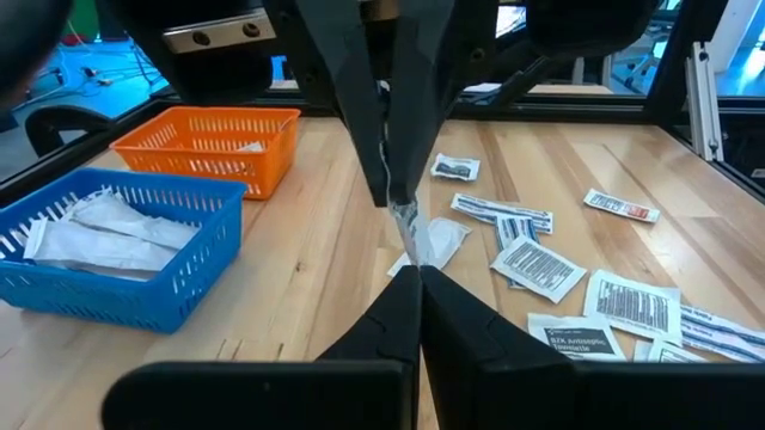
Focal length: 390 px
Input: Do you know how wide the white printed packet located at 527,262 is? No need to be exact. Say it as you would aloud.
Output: Two inches
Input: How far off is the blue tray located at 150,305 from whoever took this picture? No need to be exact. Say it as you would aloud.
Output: Nine inches
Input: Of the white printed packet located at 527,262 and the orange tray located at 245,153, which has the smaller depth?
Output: The white printed packet
